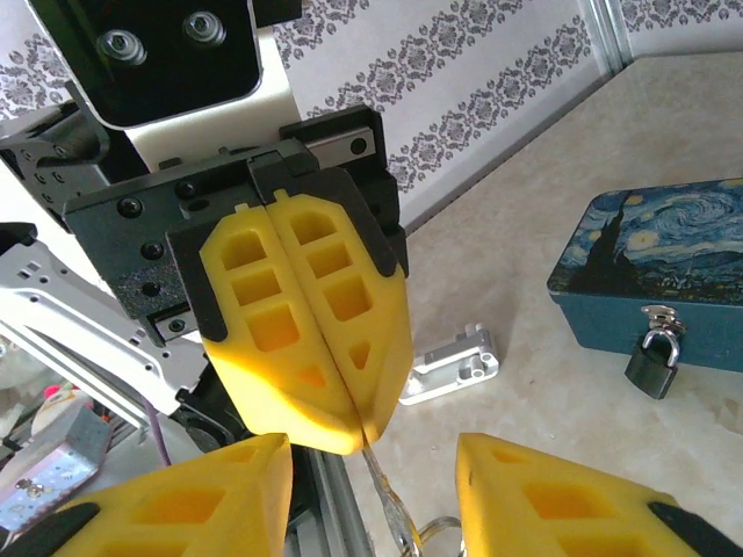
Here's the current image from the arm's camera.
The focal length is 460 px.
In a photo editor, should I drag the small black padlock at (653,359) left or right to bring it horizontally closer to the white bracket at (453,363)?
left

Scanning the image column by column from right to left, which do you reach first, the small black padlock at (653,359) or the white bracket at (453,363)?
the small black padlock

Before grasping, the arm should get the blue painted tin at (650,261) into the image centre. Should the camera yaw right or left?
right

